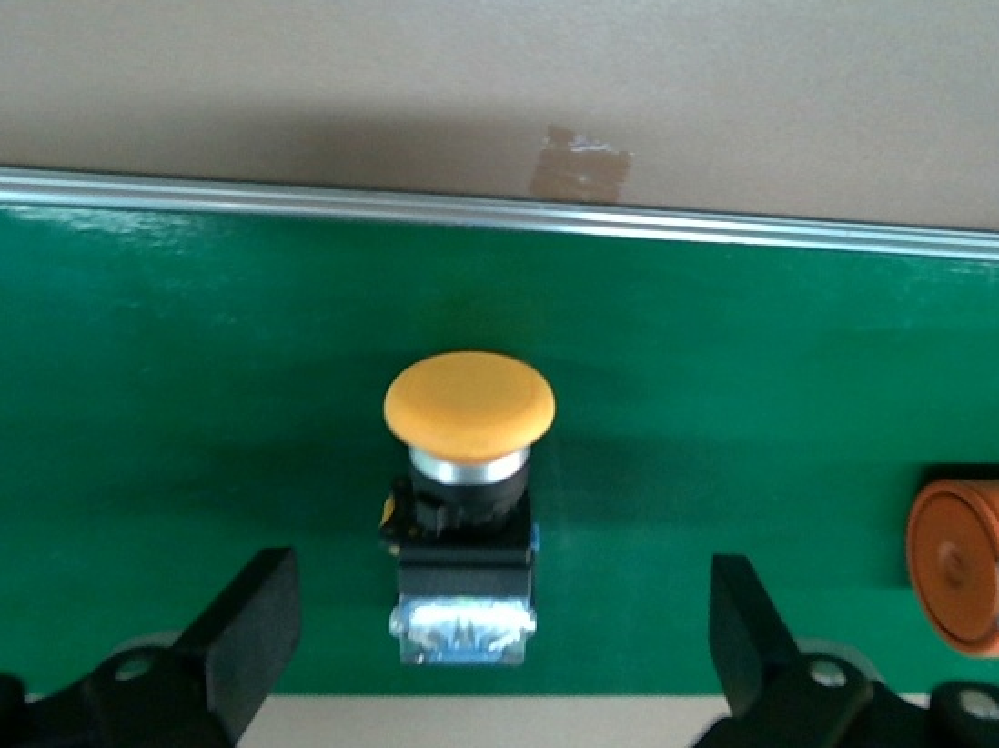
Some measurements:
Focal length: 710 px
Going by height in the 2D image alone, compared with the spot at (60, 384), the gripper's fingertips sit lower.
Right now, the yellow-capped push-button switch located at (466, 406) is 4.1 cm from the gripper tips.
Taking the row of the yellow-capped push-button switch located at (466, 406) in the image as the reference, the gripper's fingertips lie below it.
